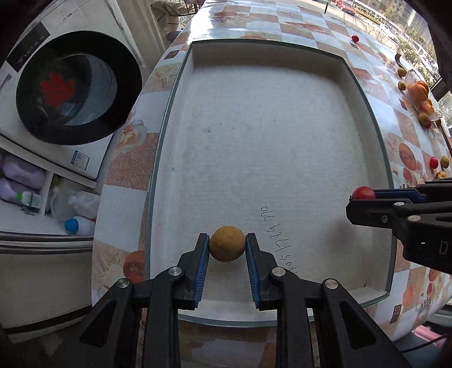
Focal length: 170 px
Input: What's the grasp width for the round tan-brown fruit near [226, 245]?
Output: about 24 mm
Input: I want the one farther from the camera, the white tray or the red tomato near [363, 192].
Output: the white tray
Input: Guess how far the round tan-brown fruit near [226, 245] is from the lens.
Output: about 108 mm
